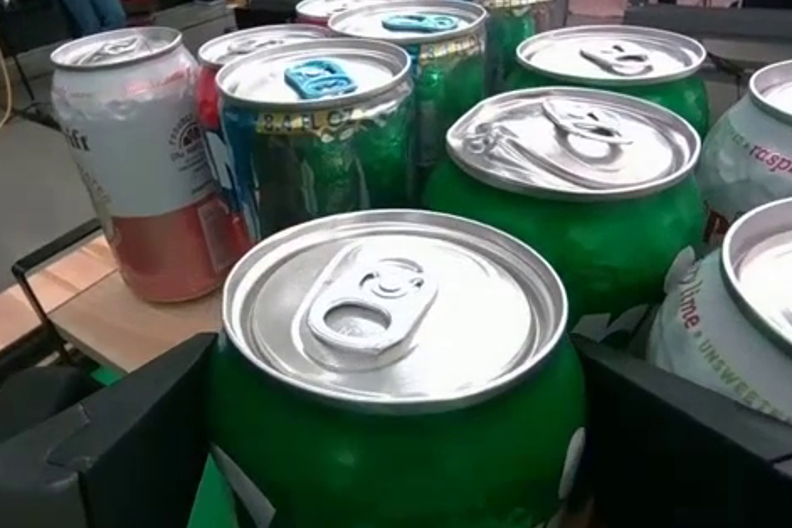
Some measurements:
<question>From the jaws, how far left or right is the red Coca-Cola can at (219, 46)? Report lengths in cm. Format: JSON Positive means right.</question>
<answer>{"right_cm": -6.3}</answer>
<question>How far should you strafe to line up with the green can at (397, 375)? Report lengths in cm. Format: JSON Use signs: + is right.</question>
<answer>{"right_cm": -0.4}</answer>
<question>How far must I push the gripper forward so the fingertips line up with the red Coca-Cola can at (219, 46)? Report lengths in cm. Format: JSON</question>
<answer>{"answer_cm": 13.9}</answer>
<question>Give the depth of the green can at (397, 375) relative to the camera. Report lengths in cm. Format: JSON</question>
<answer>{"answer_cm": 7.5}</answer>
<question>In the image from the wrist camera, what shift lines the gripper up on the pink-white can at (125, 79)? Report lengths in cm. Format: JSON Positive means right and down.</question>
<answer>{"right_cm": -9.8, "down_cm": -5.0}</answer>
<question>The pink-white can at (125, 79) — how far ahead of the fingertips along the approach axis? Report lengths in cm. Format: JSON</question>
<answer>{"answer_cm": 12.9}</answer>
